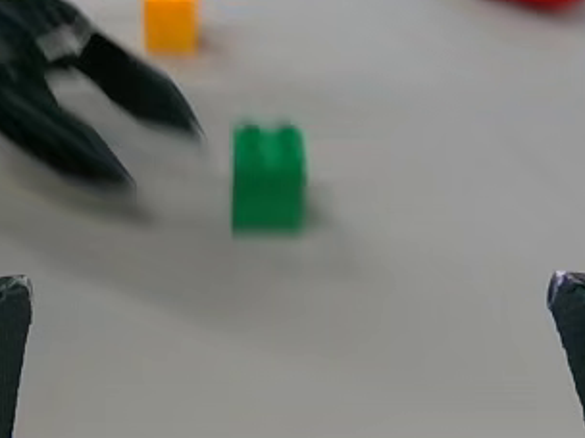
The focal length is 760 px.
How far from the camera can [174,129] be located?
1.228 ft

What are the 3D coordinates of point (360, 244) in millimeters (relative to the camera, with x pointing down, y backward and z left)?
(11, -328, -28)

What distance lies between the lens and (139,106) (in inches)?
14.40

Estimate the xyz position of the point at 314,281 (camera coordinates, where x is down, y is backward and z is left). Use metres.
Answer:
(0.025, -0.308, -0.009)

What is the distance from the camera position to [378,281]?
1.020 feet

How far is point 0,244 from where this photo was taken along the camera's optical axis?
309 millimetres

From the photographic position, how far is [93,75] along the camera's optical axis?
365 millimetres

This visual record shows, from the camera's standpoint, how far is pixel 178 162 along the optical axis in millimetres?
363

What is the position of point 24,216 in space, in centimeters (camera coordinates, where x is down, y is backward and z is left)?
(-0.1, -32.3, 11.6)

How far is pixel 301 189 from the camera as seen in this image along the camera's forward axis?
1.022 ft

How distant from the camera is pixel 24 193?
33.5cm

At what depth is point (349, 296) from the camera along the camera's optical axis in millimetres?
302
